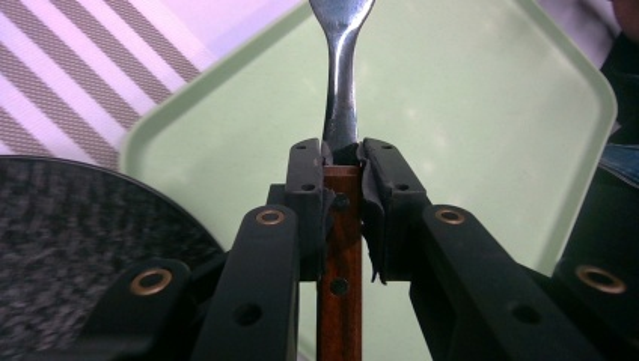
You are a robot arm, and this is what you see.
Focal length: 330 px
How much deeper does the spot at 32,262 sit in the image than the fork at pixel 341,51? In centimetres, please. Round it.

3 centimeters

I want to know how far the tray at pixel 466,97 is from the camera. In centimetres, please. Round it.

27 centimeters

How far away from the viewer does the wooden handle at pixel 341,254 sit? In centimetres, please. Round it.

10 centimeters

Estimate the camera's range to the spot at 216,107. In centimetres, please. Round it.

20 centimeters

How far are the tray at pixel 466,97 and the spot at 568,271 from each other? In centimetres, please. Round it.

24 centimeters

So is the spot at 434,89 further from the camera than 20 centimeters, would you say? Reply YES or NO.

YES

